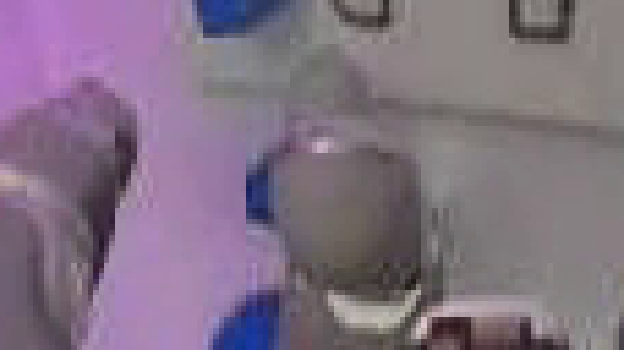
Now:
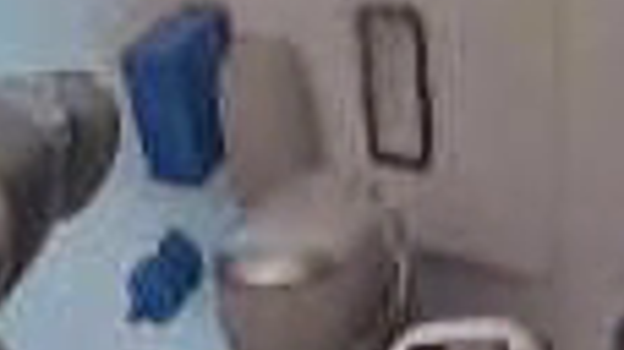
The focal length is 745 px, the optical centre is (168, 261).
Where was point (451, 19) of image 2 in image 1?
out of view
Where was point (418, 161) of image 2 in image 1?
[557, 31]
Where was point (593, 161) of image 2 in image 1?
out of view
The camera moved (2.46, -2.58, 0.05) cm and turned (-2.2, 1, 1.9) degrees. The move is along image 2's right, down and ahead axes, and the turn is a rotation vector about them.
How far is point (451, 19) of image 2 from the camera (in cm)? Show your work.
In image 1: out of view, so can't triangulate
Estimated depth ≈ 10.6 cm
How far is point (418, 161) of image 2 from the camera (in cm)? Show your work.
In image 1: (557, 31)
Lens distortion: too large to triangulate
Estimated depth ≈ 12.1 cm
